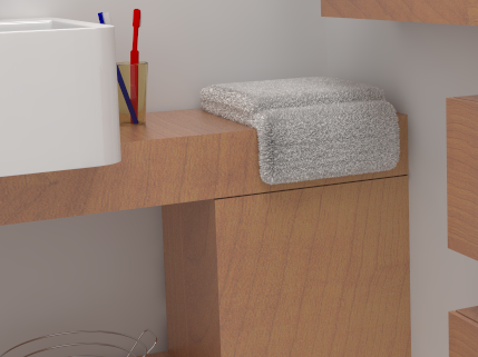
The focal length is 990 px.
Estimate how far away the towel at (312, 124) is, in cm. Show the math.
Edge pixels: (201, 107), (383, 93)
Real span ≈ 38.0 cm
Apparent span = sqrt((383 - 201)^2 + (107 - 93)^2) = 183 px
Depth = focal length * real span / apparent span = 990 * 38.0 / 183 = 205.6 cm
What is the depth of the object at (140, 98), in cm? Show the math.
Edge pixels: (128, 62), (128, 123)
Real span ≈ 12.3 cm
Apparent span = 123 - 62 = 61 px
Depth = focal length * real span / apparent span = 990 * 12.3 / 61 = 199.6 cm
